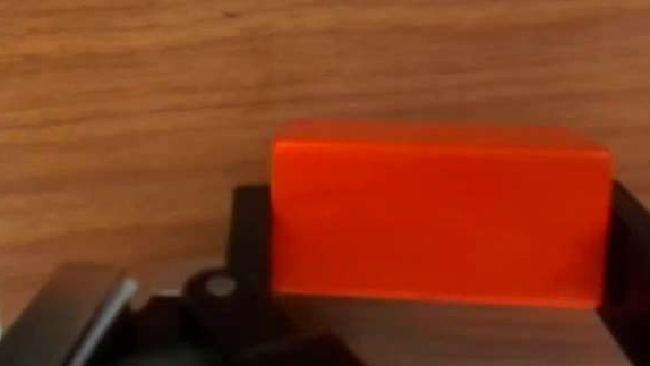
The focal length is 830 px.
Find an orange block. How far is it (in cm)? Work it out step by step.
Position in the image: (441, 216)
Endpoints: (270, 204), (610, 221)
Span in pixels = √((610 − 270)² + (221 − 204)²) = 340 px
Actual span ≈ 6.0 cm
Distance from the camera = focal length × actual span / span in pixels = 830 × 6.0 / 340 = 14.6 cm
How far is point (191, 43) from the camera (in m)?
0.192
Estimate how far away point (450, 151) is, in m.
0.145
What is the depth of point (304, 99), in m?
0.190
